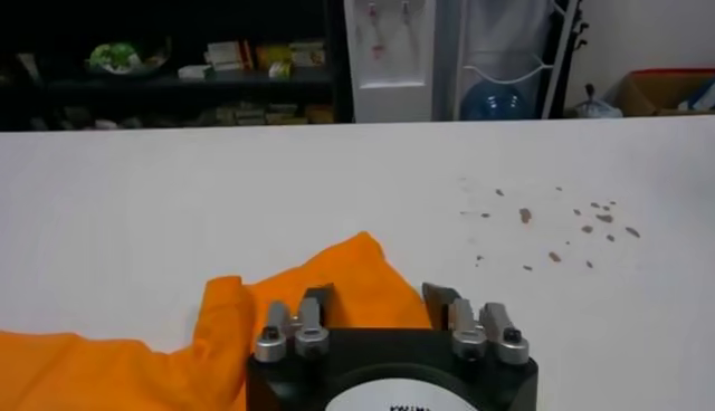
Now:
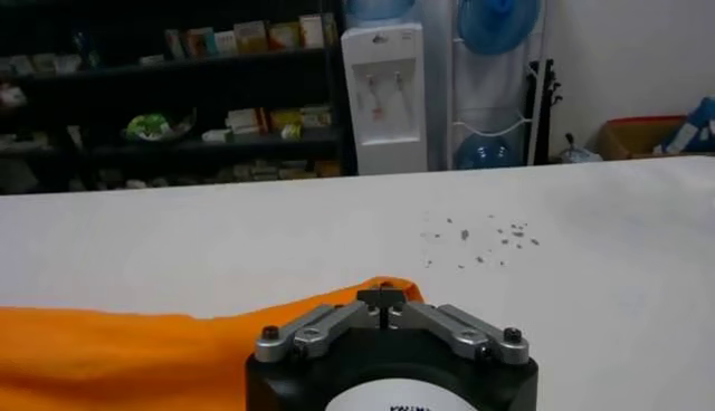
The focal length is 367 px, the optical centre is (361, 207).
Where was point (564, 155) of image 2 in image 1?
[581, 109]
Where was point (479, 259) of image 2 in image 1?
[555, 257]
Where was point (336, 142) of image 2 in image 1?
[331, 84]
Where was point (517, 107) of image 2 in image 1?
[535, 51]
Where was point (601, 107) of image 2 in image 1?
[627, 56]
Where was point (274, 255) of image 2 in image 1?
[247, 235]
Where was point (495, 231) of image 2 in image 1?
[571, 212]
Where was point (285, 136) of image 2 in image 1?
[273, 76]
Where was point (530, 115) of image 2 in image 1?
[551, 61]
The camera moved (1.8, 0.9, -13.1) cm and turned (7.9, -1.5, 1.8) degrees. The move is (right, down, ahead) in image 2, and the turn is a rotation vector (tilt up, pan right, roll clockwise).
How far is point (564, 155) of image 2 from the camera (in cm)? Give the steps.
Same point in image 1: (581, 109)
Lens distortion: small
With the camera's turn undone = (581, 109) rotated by (-7.9, 1.5, -1.8) degrees = (585, 154)
Parallax in x = 585 − 564 = 21 px
Pixels from centre = 585 − 361 = 224 px
Depth = (focal length × move right − pixels from centre × move ahead) / parallax = (367 × 1.8 − 224 × (-13.1)) / 21 = (660.6 − (-2934.4)) / 21 = 3595 / 21 = 171.2 cm
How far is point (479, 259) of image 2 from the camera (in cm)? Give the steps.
Same point in image 1: (555, 257)
Lens distortion: small
With the camera's turn undone = (555, 257) rotated by (-7.9, 1.5, -1.8) degrees = (576, 304)
Parallax in x = 576 − 479 = 97 px
Pixels from centre = 576 − 361 = 215 px
Depth = (focal length × move right − pixels from centre × move ahead) / parallax = (367 × 1.8 − 215 × (-13.1)) / 97 = (660.6 − (-2816.5)) / 97 = 3477.1 / 97 = 35.8 cm
